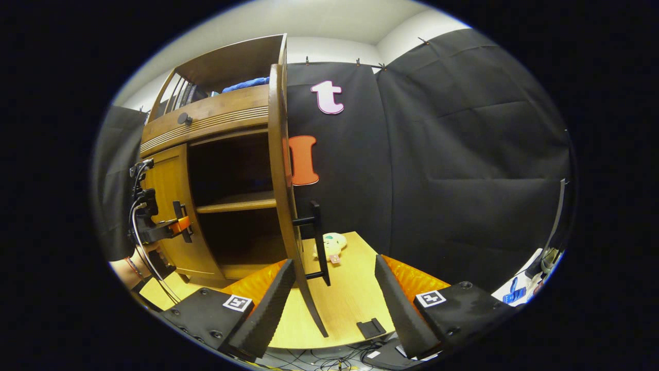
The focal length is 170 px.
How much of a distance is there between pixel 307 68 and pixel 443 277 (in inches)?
71.13

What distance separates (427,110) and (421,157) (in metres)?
0.333

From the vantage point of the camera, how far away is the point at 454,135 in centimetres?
61.8

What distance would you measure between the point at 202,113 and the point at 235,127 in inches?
5.81

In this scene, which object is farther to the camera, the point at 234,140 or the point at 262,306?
the point at 234,140

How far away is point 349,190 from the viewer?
1.070 meters

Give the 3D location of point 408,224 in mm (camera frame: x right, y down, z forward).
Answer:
(516, 268, 989)

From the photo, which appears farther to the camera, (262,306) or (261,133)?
(261,133)

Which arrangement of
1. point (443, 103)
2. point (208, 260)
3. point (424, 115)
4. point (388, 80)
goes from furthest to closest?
point (388, 80), point (424, 115), point (443, 103), point (208, 260)

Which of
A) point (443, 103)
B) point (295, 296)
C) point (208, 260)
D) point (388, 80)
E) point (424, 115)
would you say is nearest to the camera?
point (208, 260)

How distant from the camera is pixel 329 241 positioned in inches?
31.25

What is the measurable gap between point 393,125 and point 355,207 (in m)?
0.696

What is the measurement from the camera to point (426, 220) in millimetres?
852

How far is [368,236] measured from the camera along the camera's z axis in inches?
44.54

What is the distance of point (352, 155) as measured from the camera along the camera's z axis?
1035mm

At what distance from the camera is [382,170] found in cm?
107.3

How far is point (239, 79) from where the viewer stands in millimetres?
570

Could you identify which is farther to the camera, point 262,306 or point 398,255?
point 398,255

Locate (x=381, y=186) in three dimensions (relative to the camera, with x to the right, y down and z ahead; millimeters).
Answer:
(347, -21, 1088)

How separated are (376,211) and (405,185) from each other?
0.288 m

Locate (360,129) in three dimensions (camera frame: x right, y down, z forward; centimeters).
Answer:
(19.6, -45.3, 101.1)

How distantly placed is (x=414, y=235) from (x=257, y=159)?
1070 millimetres

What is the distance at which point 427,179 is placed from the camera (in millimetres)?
831
